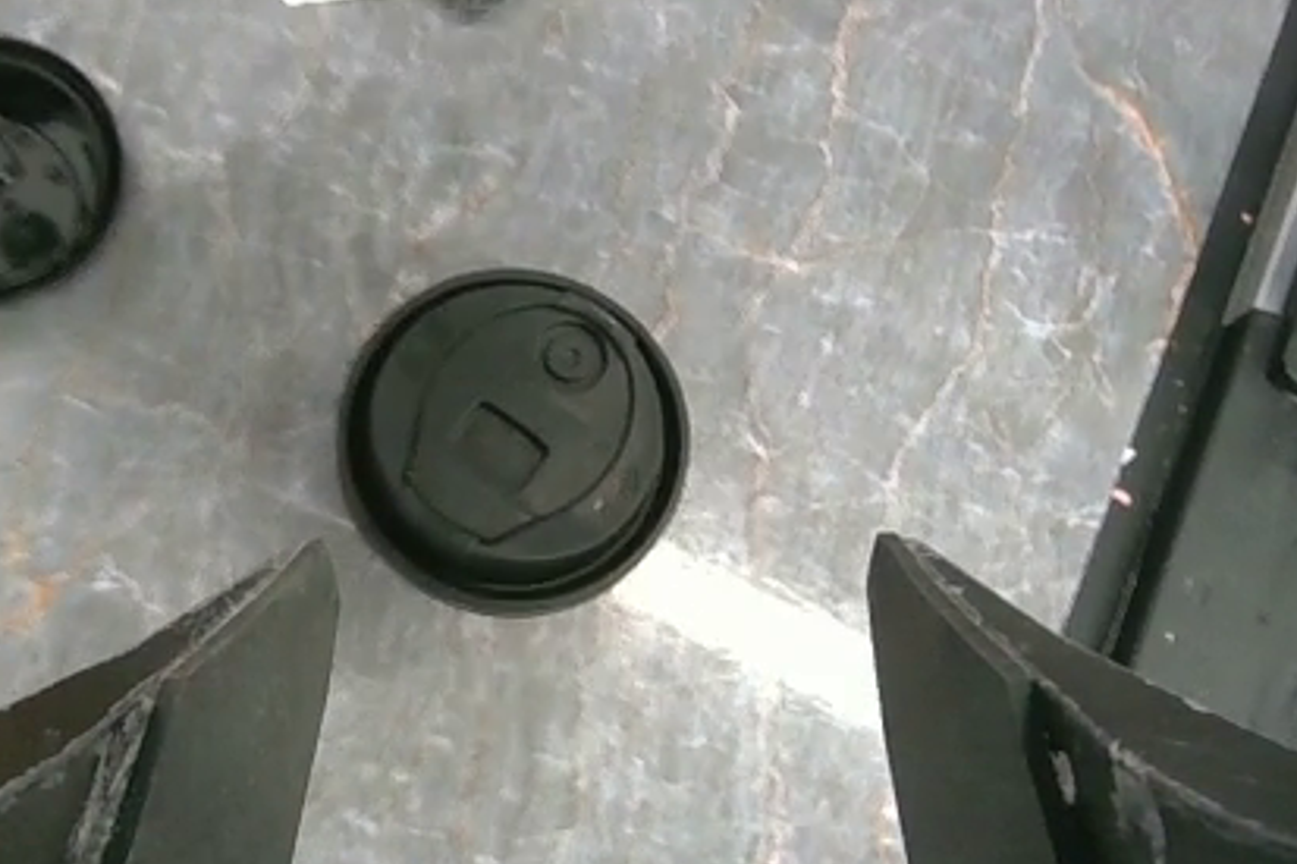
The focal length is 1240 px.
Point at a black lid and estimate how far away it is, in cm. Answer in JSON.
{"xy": [513, 410], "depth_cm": 29.9}
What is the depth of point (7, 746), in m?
0.086
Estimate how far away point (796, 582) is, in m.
0.405
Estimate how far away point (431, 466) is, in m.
0.292
